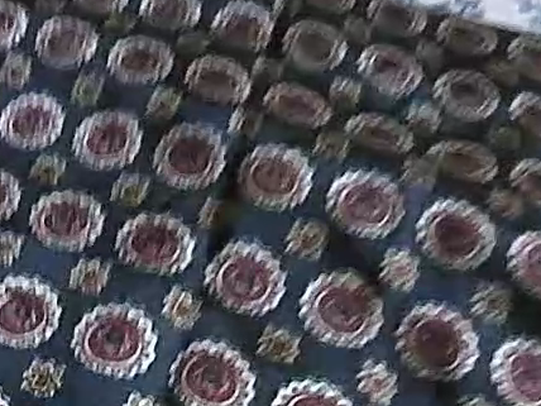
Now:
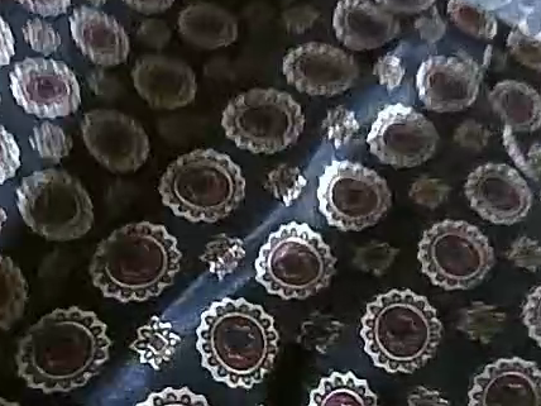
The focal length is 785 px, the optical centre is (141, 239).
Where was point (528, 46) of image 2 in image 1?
out of view
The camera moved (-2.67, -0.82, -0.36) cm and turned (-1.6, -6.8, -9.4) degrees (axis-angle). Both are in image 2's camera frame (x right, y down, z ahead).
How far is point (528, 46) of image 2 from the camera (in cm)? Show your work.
Same point in image 1: out of view, so can't triangulate
Depth ≈ 21.1 cm
